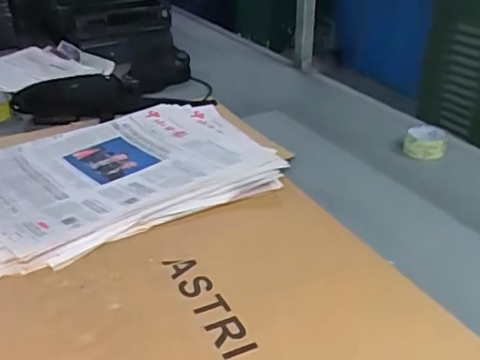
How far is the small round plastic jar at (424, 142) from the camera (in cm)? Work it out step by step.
Edges: (403, 141), (447, 141)
True size ≈ 9.5 cm
Size in pixels = 447 - 403 = 44 px
Focal length ≈ 540 px
Depth = focal length · true size / size in pixels = 540 · 9.5 / 44 = 116.6 cm
